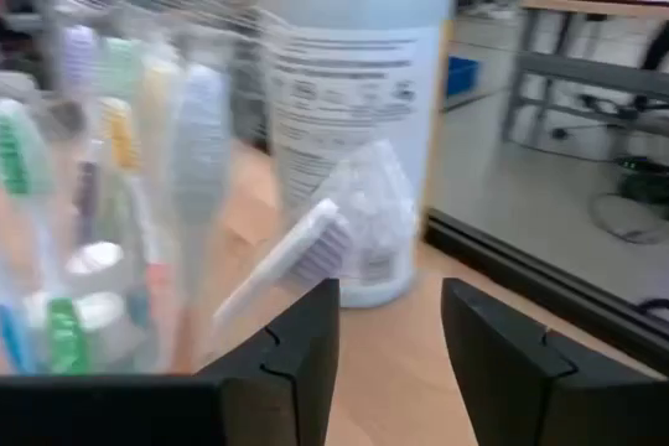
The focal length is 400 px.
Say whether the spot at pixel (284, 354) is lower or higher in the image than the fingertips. lower
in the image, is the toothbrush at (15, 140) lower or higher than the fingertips higher
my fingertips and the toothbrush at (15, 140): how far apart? roughly 4.6 in
